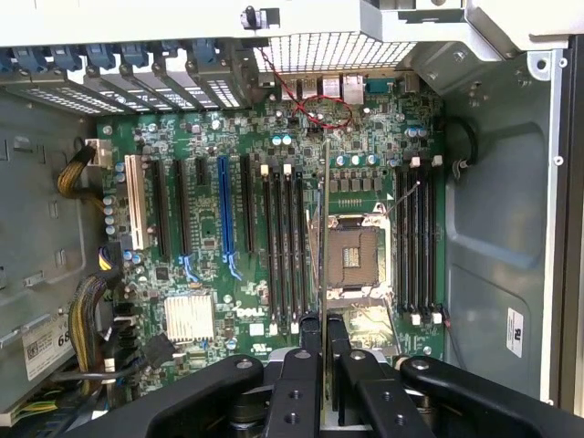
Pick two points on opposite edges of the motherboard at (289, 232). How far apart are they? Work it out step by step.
Actual size ≈ 31.0 cm
Edge pixels: (120, 252), (443, 214)
Size in the image = √((443 - 120)² + (252 - 214)²) = 325 px
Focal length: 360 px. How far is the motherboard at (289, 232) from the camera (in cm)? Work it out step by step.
Distance = focal length · actual size / size in the image = 360 · 31.0 / 325 = 34.3 cm
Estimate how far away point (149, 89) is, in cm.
25.8
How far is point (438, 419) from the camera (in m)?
0.096
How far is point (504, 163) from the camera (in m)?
0.242
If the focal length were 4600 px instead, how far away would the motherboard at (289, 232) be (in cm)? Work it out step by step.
Distance = focal length · actual size / size in the image = 4600 · 31.0 / 325 = 438.8 cm
